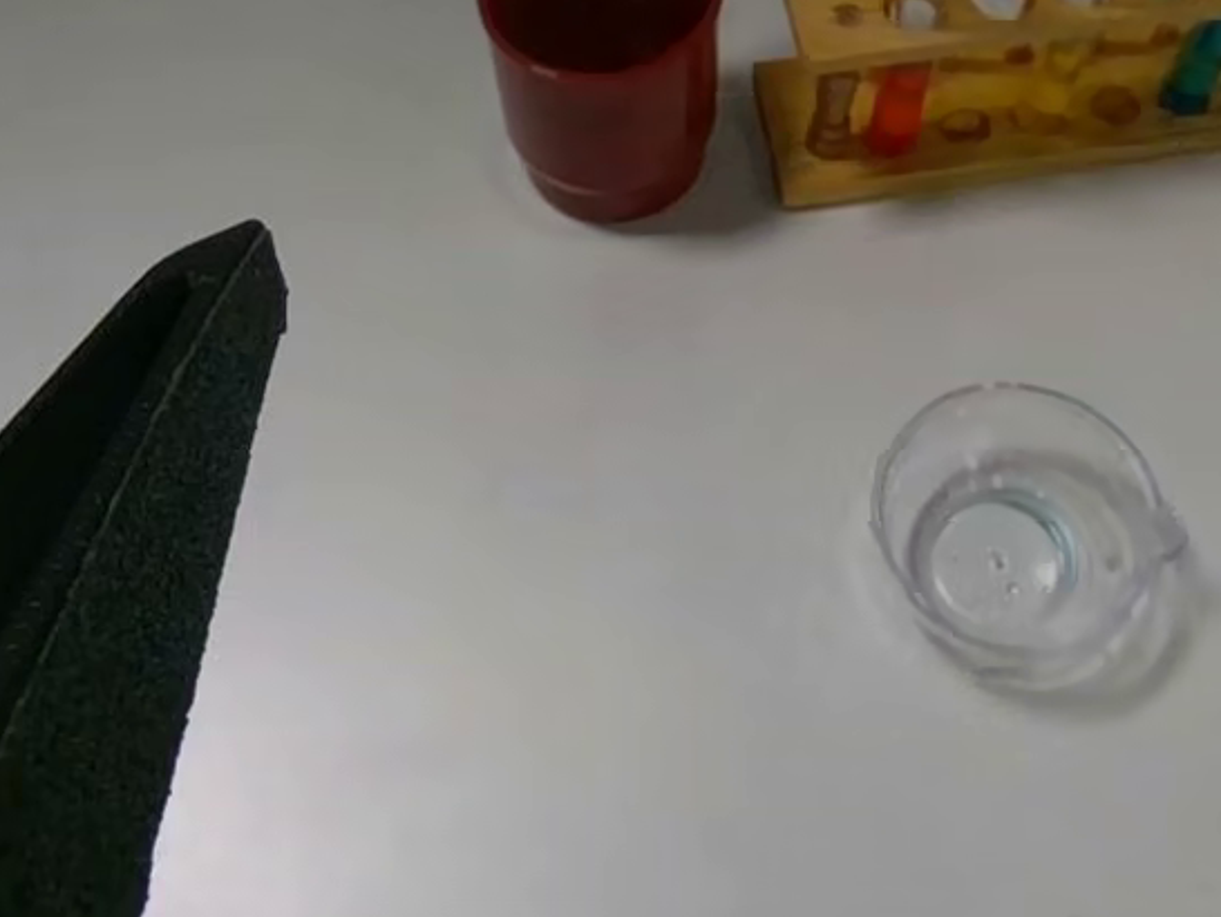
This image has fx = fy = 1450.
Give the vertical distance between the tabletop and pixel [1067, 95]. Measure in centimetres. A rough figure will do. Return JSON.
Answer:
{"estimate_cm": 2}
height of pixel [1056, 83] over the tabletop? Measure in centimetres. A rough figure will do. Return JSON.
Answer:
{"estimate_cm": 3}
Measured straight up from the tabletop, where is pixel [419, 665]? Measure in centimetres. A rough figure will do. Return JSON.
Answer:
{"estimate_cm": 0}
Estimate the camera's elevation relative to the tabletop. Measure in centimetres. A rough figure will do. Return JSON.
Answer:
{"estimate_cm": 45}
